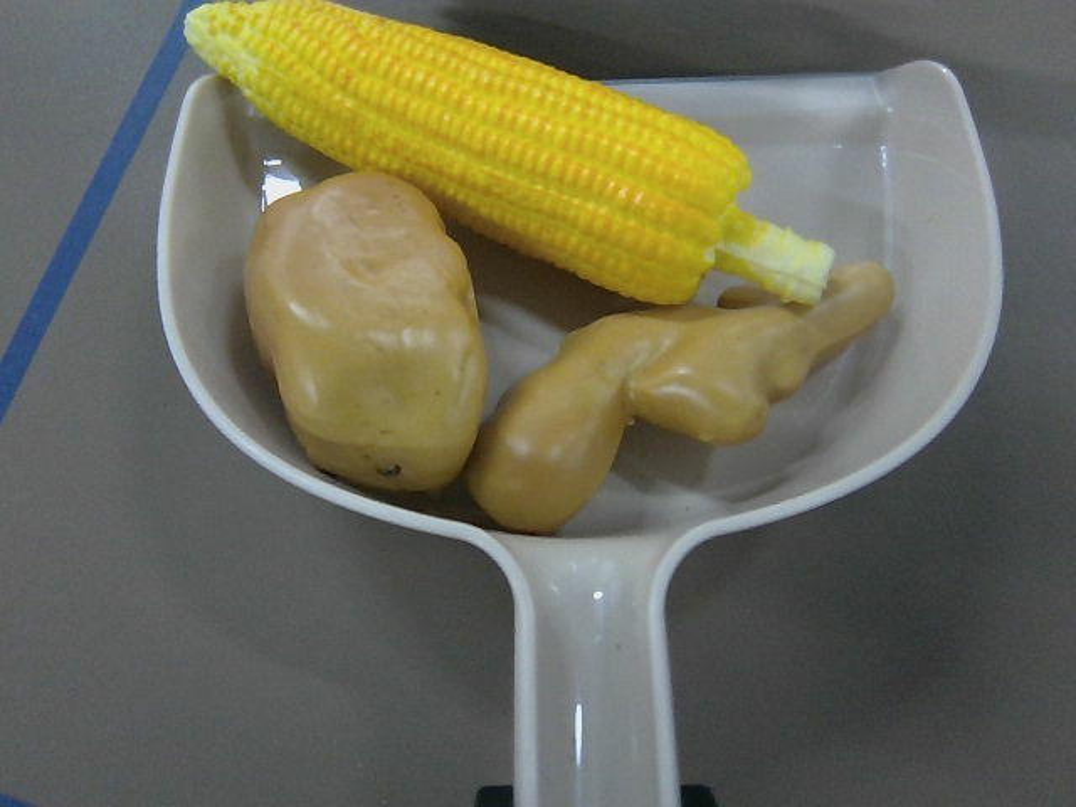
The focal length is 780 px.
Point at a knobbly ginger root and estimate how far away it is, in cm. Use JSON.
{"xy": [696, 370], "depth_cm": 20.4}
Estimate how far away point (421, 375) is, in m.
0.18
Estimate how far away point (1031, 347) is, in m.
0.25
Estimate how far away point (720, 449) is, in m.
0.23
